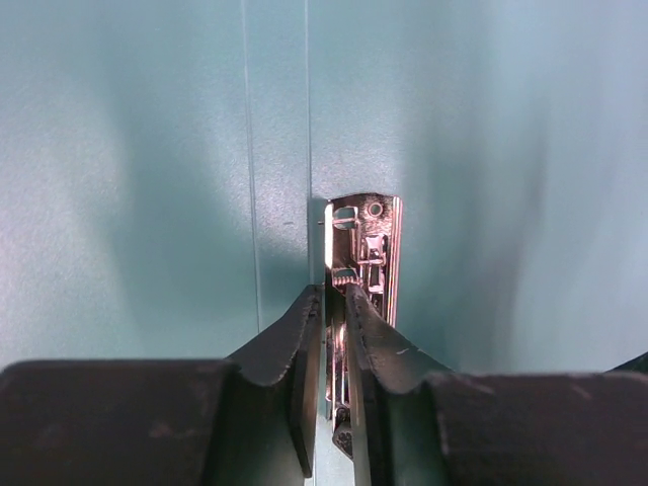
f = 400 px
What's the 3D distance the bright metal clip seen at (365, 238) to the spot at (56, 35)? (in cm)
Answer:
about 10.7 cm
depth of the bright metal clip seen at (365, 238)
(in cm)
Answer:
about 13.9 cm
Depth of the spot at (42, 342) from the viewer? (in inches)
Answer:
about 4.8 in
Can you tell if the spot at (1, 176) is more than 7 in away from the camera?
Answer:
no
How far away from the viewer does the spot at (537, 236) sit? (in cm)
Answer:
about 18.1 cm
